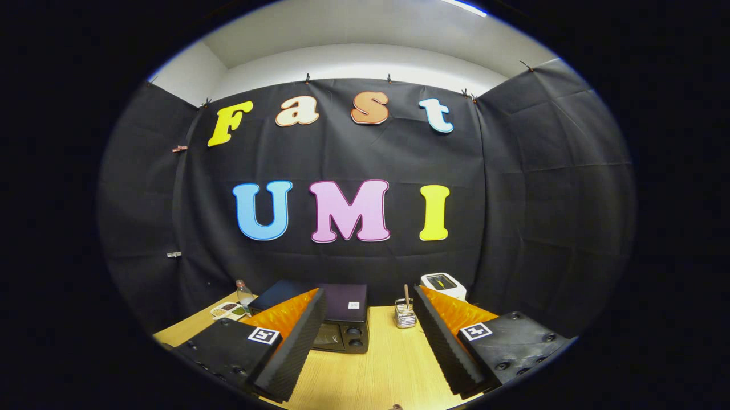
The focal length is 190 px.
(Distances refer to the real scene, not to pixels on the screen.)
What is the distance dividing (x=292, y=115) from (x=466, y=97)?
113.8cm

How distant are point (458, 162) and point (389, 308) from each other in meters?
0.928

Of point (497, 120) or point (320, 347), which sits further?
point (497, 120)

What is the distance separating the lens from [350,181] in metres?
0.878

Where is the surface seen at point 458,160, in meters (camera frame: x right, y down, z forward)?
(0.498, -0.338, 0.930)

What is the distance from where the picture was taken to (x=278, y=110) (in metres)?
0.834

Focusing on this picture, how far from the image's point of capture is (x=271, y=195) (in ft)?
2.729

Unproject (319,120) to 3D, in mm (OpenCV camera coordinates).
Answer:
(-268, -564, 858)

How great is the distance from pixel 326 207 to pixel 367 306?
1.772 ft

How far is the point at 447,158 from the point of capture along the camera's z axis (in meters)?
0.923

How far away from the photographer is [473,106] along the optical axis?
91.3cm

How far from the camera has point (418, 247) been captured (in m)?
0.911

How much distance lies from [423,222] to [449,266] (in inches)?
13.19

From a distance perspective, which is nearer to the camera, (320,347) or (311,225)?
(320,347)

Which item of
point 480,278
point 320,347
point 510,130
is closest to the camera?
point 320,347

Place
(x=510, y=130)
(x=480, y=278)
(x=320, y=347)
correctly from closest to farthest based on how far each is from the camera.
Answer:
(x=320, y=347) → (x=510, y=130) → (x=480, y=278)

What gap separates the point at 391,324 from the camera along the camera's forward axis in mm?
580

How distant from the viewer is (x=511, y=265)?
0.753m

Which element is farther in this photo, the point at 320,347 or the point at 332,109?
the point at 332,109

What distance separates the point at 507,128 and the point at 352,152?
34.83 inches

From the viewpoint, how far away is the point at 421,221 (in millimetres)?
912

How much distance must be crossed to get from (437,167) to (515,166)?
1.465 ft

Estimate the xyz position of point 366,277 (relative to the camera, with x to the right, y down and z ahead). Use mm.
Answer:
(-15, 368, 879)
